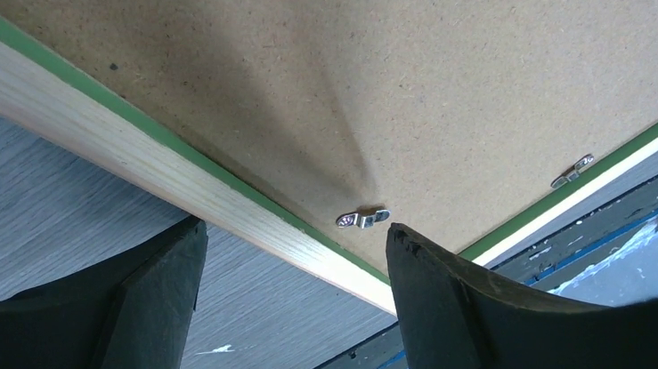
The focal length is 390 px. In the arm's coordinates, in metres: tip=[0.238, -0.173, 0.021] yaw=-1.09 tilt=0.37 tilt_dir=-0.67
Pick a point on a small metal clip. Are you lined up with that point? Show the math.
Small metal clip: pixel (362, 219)
Going straight down, the gripper lands at: (283, 207)
Error right in the picture ≈ 0.039 m
Error up in the picture ≈ -0.022 m
Picture right, in the arm's axes = (cos(yaw), sin(yaw)) = (cos(-1.09), sin(-1.09)) = (0.462, -0.887)
Picture up, in the arm's axes = (-sin(yaw), cos(yaw)) = (0.887, 0.462)
Move = error right × picture right + error up × picture up = 0.039 × (0.462, -0.887) + (-0.022) × (0.887, 0.462) = (-0.001, -0.045) m
Goal = tip + move = (0.238, -0.173) + (-0.001, -0.045) = (0.237, -0.218) m
Length of the move = √((-0.001)² + (-0.045)²) = 0.045 m
Lined up (within 0.02 m)? 0.045 ≥ 0.02, so no
